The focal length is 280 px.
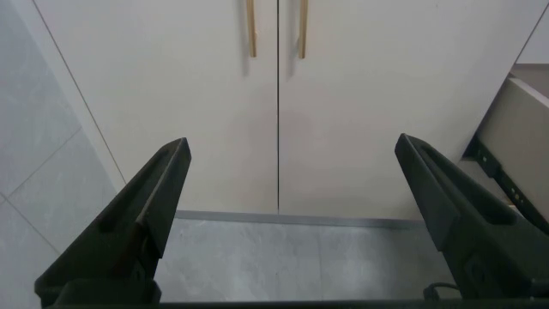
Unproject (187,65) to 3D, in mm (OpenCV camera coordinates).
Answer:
(-157, -171, 516)

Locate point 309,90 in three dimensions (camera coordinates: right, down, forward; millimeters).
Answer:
(71, -130, 539)

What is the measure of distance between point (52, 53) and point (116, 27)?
14.7 centimetres

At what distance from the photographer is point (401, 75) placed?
508 mm

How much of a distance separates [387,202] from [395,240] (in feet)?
0.63

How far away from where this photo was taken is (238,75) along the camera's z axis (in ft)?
1.72

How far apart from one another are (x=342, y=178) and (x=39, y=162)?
64.2 centimetres

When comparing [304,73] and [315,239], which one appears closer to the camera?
[304,73]

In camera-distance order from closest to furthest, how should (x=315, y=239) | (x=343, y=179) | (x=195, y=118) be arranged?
(x=195, y=118)
(x=343, y=179)
(x=315, y=239)

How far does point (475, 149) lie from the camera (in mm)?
595

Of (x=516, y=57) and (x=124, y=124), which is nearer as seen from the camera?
(x=516, y=57)

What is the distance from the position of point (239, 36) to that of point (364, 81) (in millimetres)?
240

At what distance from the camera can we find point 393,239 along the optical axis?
0.87m

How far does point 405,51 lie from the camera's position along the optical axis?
0.48 m

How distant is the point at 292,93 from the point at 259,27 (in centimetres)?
13.6

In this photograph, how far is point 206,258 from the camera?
827mm

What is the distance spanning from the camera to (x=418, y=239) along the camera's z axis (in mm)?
865

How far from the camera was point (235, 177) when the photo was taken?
0.71 meters

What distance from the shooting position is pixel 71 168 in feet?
1.97

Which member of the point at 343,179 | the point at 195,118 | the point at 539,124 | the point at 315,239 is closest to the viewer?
the point at 539,124

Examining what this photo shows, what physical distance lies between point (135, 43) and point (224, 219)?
1.939ft

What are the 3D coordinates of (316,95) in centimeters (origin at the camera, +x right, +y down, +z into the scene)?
(8.7, -12.2, 54.7)
